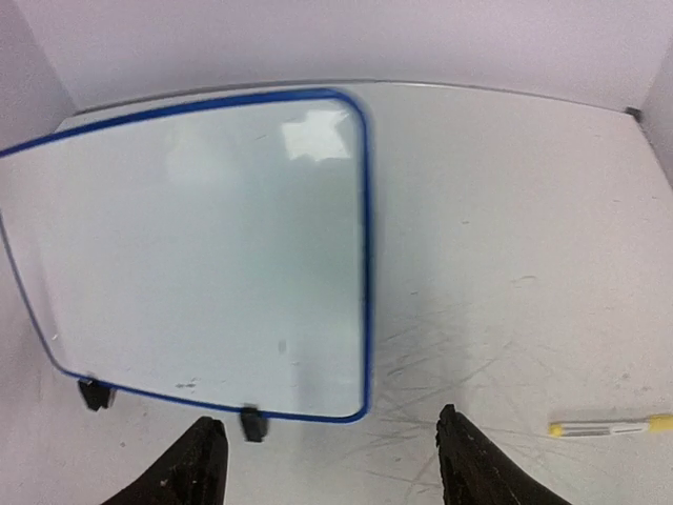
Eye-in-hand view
Query: Does the left half of the photo contain less or more of the whiteboard at (187, 239) than the right half?
Result: more
Query: Would shifting the blue strip to the right, in the camera's view, reduce its clearance from the small yellow cap at (554, 428)?
Result: yes
Query: A tray lid slides in from the camera's right side. Which is hidden first: the blue strip or the small yellow cap at (554, 428)?
Result: the small yellow cap
Query: If paint floods the photo upward from the bottom, does the blue strip stay clear of it longer than the small yellow cap at (554, 428)?
Result: yes
